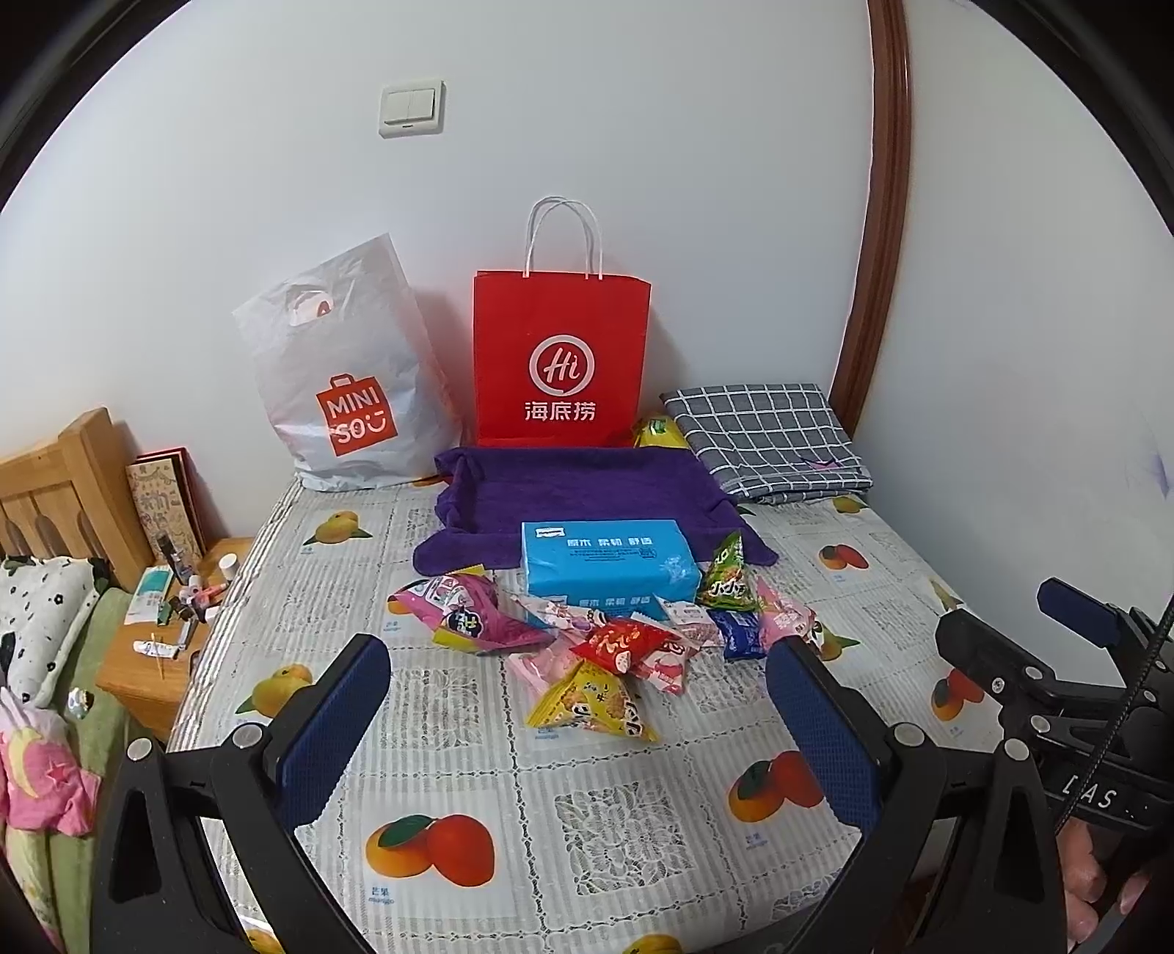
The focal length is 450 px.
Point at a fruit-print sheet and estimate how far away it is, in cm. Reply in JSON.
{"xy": [605, 842], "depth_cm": 23.1}
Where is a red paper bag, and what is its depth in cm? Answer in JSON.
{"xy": [556, 339], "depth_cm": 54.2}
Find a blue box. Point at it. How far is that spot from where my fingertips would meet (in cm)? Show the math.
Where the fingertips would meet: pixel (579, 627), depth: about 13.1 cm
Blue box: pixel (609, 564), depth: about 38.4 cm
Forward = object depth - fingertip depth = 38.4 - 13.1 = 25.3 cm
Right of the fingertips: about 2.5 cm
Down from the fingertips: about 1.2 cm
Distance = sqrt(forward^2 + right^2 + down^2) = sqrt(25.3^2 + 2.5^2 + 1.2^2) = 25.5 cm
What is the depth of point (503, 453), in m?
0.607
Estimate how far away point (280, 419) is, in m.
0.487
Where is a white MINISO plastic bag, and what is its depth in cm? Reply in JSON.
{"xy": [348, 376], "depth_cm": 47.1}
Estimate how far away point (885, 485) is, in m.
0.725
